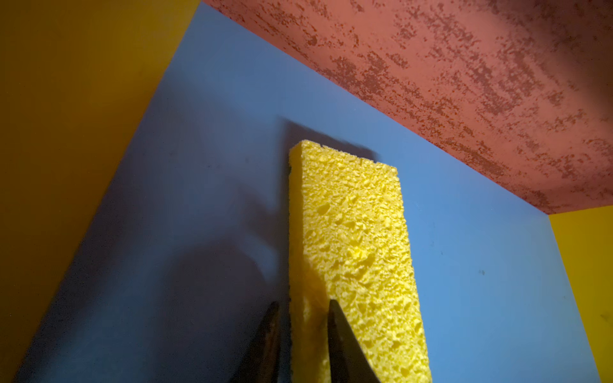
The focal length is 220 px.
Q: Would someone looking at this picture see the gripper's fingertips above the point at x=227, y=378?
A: Yes.
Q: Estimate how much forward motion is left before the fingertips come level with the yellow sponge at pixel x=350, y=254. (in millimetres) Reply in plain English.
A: Counting only the direction the gripper points, the yellow sponge at pixel x=350, y=254 is ahead of the jaw tips by 20 mm.
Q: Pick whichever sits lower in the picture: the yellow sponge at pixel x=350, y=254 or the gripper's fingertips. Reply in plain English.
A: The gripper's fingertips are lower in the picture.
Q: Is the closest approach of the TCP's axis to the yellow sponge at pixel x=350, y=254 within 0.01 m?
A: no
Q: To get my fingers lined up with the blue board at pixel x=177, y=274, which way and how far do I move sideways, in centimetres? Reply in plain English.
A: The left/right gap between the gripper fingers and the blue board at pixel x=177, y=274 measures 5.1 cm to the left.
